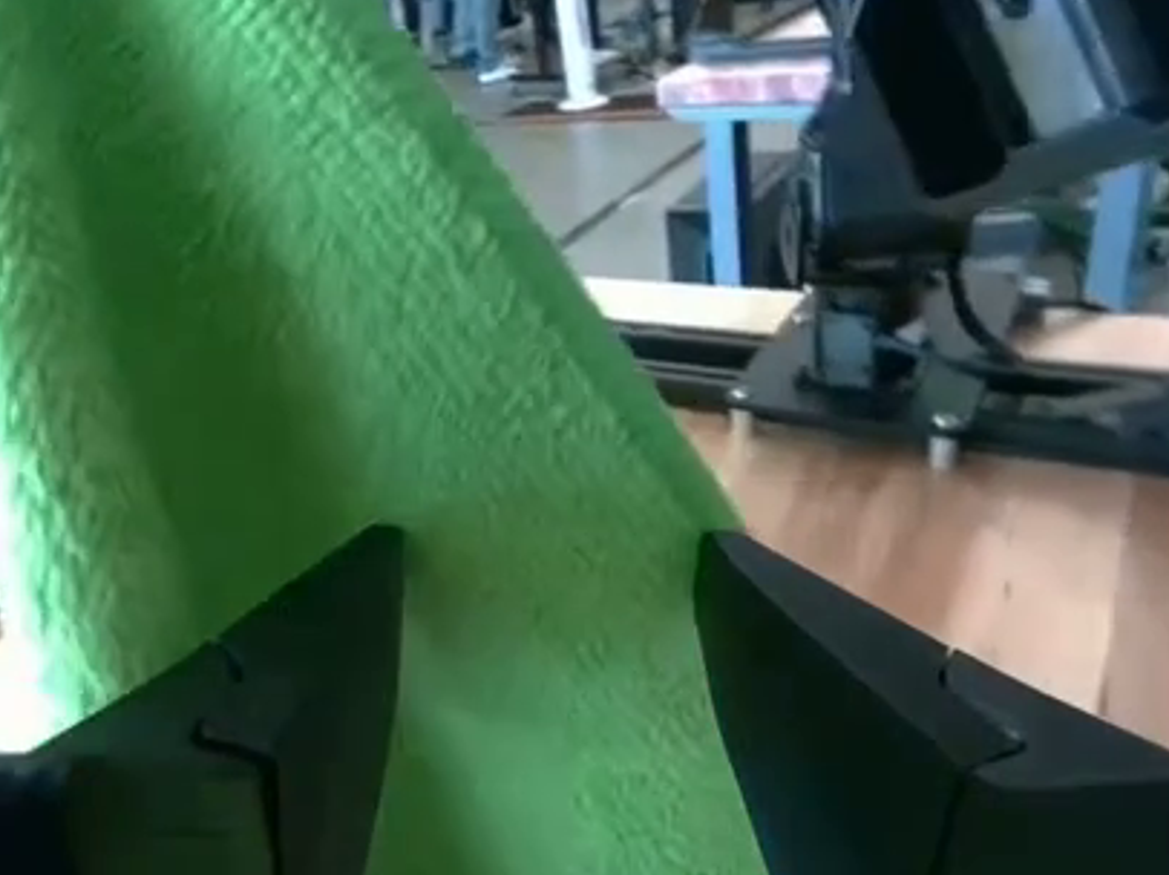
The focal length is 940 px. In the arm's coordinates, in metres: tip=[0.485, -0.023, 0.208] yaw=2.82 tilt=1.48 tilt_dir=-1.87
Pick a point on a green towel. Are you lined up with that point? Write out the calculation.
Green towel: at (286, 349)
Where the gripper would land if lowered straight down: (569, 576)
Gap right in the image: about -0.028 m
Gap up in the image: about 0.009 m
Image right, in the arm's axes = (cos(yaw), sin(yaw)) = (cos(2.82), sin(2.82)) = (-0.949, 0.316)
Image up, in the arm's axes = (-sin(yaw), cos(yaw)) = (-0.316, -0.949)
Move = gap right * image right + gap up * image up = -0.028 * (-0.949, 0.316) + 0.009 * (-0.316, -0.949) = (0.024, -0.017) m
Goal = tip + move = (0.485, -0.023) + (0.024, -0.017) = (0.509, -0.040) m
Length of the move = sqrt(0.024^2 + (-0.017)^2) = 0.029 m
Lined up (within 0.02 m)? 0.029 >= 0.02, so no
